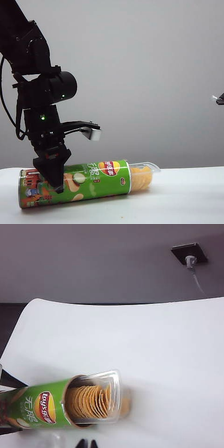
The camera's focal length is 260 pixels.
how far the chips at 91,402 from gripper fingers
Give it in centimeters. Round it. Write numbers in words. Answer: twenty centimetres
